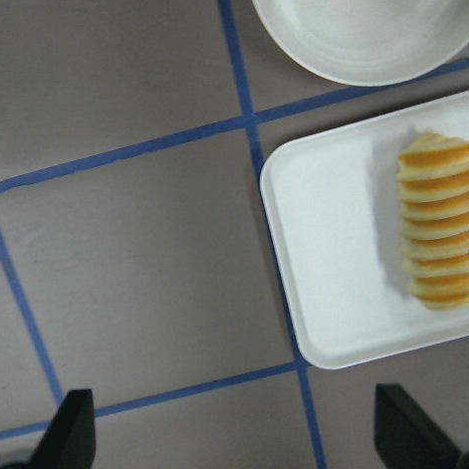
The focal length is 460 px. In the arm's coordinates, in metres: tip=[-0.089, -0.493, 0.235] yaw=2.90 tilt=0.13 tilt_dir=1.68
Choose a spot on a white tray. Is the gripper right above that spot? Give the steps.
White tray: at (336, 250)
Spot straight below the gripper: (198, 230)
Offset right in the picture ≈ 0.122 m
Offset up in the picture ≈ -0.022 m
Picture right, in the arm's axes = (cos(yaw), sin(yaw)) = (cos(2.90), sin(2.90)) = (-0.971, 0.239)
Picture up, in the arm's axes = (-sin(yaw), cos(yaw)) = (-0.239, -0.971)
Move = offset right × picture right + offset up × picture up = 0.122 × (-0.971, 0.239) + (-0.022) × (-0.239, -0.971) = (-0.113, 0.051) m
Target = tip + move = (-0.089, -0.493) + (-0.113, 0.051) = (-0.202, -0.442) m
Length of the move = √((-0.113)² + 0.051²) = 0.124 m
Lined up (within 0.02 m)? 0.124 ≥ 0.02, so no
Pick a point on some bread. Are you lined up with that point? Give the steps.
Bread: at (440, 220)
Spot straight below the gripper: (198, 230)
Offset right in the picture ≈ 0.187 m
Offset up in the picture ≈ 0.014 m
Picture right, in the arm's axes = (cos(yaw), sin(yaw)) = (cos(2.90), sin(2.90)) = (-0.971, 0.239)
Picture up, in the arm's axes = (-sin(yaw), cos(yaw)) = (-0.239, -0.971)
Move = offset right × picture right + offset up × picture up = 0.187 × (-0.971, 0.239) + 0.014 × (-0.239, -0.971) = (-0.185, 0.031) m
Target = tip + move = (-0.089, -0.493) + (-0.185, 0.031) = (-0.274, -0.462) m
Length of the move = √((-0.185)² + 0.031²) = 0.188 m
Lined up (within 0.02 m)? 0.188 ≥ 0.02, so no
